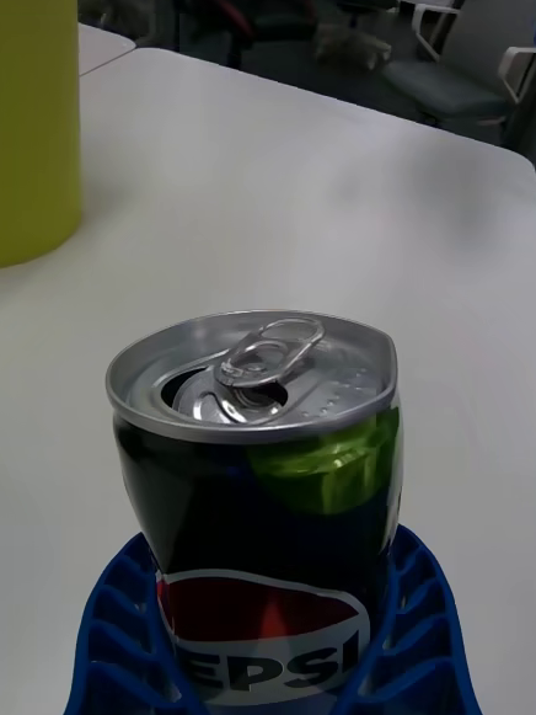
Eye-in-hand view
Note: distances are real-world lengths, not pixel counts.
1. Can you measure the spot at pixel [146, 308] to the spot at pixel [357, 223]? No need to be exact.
The distance is about 24 cm.
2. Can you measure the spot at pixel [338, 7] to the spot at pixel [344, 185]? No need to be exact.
The distance is about 371 cm.
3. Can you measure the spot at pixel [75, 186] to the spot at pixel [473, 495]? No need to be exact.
The distance is about 36 cm.
